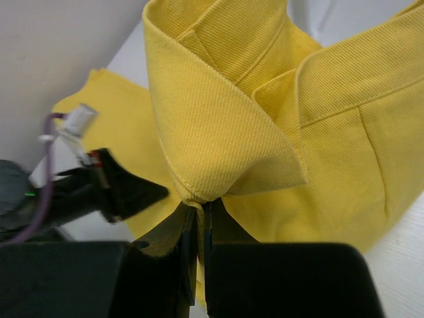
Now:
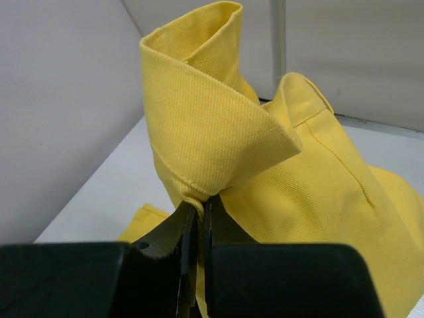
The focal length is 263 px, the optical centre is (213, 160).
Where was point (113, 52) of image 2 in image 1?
out of view
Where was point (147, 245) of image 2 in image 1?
on the gripper
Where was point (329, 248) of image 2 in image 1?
on the gripper
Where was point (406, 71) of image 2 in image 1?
out of view
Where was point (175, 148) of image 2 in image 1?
moved
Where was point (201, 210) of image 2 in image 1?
on the gripper
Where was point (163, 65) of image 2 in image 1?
moved
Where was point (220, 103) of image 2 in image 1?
moved
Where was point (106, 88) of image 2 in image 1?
out of view
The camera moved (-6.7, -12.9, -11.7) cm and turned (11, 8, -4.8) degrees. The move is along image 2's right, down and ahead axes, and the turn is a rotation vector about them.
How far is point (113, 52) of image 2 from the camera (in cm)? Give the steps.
Match in image 1: out of view, so can't triangulate
Depth by eye ≈ 79.7 cm
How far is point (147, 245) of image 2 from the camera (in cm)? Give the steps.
Match in image 1: it moves with the camera, so can't triangulate
Depth by eye ≈ 7.2 cm
